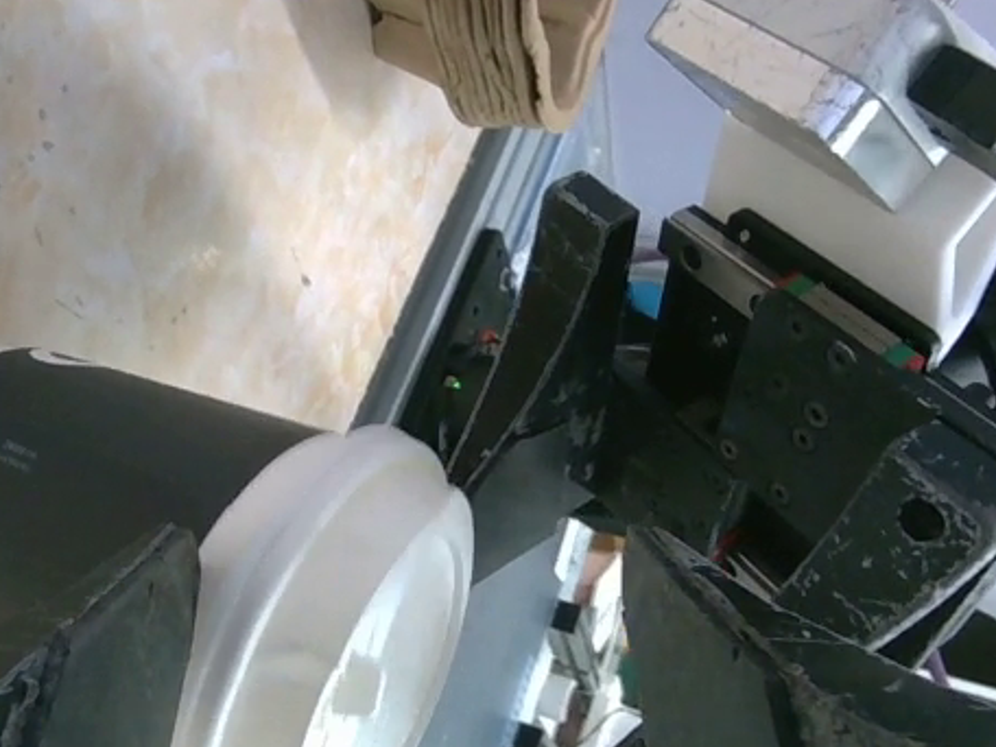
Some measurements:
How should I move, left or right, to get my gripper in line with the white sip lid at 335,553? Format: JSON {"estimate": "left"}
